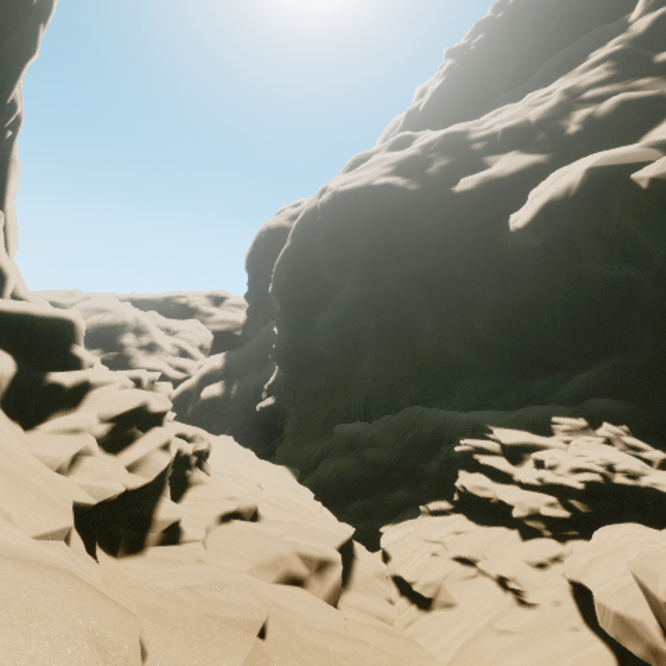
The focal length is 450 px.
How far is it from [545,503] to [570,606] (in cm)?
372

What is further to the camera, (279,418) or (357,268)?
(279,418)

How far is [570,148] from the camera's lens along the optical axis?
107ft

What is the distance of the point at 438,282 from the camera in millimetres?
32288

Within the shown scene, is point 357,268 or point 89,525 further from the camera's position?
point 357,268

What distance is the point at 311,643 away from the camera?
5856 mm

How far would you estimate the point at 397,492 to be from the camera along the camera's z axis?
70.6 feet

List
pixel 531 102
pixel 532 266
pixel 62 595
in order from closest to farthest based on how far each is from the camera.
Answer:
pixel 62 595 < pixel 532 266 < pixel 531 102

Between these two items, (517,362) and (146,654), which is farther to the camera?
(517,362)

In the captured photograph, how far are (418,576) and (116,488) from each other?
12145mm

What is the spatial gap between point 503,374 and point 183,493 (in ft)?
71.3

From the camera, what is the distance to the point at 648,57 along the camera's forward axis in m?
34.8

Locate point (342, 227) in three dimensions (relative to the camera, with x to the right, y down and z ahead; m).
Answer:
(0.78, -10.19, 42.73)

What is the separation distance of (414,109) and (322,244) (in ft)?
107

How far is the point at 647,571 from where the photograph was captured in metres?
9.46

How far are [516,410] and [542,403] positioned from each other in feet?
5.85

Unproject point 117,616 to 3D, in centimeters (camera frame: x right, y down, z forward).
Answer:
(-112, 146, 229)

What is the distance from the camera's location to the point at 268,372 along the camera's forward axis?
70.8 m

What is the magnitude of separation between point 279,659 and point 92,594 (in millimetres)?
3252

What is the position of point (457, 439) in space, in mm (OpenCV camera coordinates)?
(5643, 4832, 20888)

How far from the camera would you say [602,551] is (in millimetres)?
12582

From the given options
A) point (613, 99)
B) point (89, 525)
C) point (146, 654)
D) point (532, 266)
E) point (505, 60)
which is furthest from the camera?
point (505, 60)

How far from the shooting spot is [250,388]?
69041 mm
